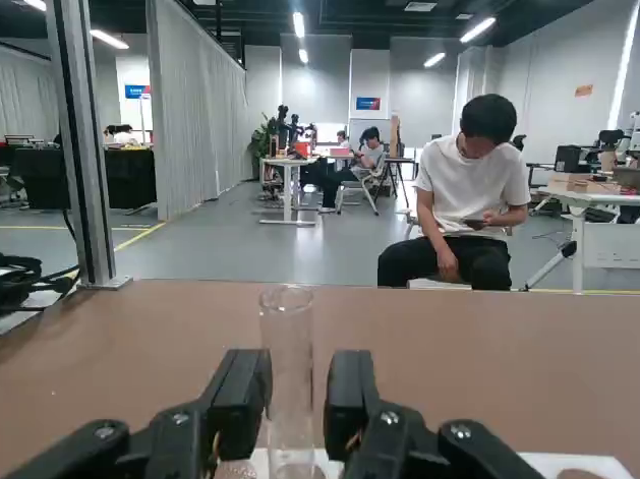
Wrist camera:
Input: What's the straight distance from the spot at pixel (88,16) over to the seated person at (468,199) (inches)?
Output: approx. 57.3 in
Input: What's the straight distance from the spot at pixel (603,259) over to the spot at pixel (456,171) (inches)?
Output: approx. 50.9 in
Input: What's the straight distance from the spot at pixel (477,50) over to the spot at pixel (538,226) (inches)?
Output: approx. 126.2 in
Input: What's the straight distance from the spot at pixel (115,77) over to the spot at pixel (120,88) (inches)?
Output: approx. 7.3 in
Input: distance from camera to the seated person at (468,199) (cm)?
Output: approx. 164.2 cm
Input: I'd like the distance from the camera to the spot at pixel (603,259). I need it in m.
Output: approx. 2.230 m
